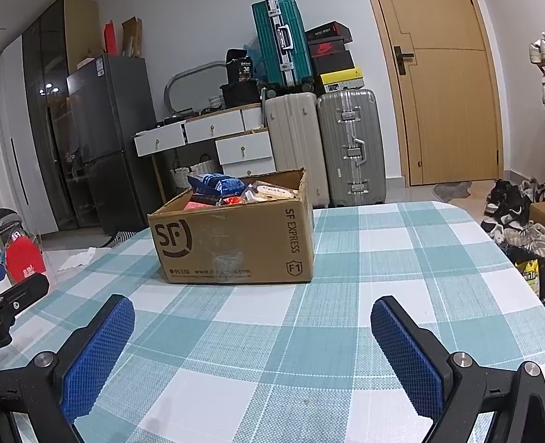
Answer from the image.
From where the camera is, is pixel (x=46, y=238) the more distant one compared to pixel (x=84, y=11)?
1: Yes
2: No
1

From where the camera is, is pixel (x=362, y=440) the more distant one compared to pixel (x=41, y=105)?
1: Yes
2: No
2

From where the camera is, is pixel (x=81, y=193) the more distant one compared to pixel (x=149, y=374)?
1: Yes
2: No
1

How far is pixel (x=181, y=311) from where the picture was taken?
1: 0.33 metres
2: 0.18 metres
1

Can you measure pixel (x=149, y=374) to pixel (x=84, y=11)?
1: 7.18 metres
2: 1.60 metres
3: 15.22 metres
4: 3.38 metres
4

